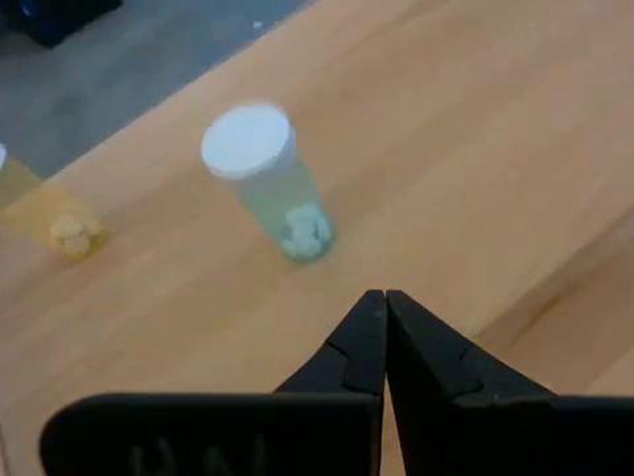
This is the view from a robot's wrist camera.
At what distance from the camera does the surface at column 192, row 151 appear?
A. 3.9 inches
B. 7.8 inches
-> B.
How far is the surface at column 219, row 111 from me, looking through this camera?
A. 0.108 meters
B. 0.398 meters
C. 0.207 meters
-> C.
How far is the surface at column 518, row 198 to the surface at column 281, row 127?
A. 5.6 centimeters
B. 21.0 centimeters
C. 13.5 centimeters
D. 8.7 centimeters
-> D.
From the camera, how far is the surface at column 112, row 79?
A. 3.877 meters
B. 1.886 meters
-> B.
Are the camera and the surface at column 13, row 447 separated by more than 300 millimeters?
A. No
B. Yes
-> A.
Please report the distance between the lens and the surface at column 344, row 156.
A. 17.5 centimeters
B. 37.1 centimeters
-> A.
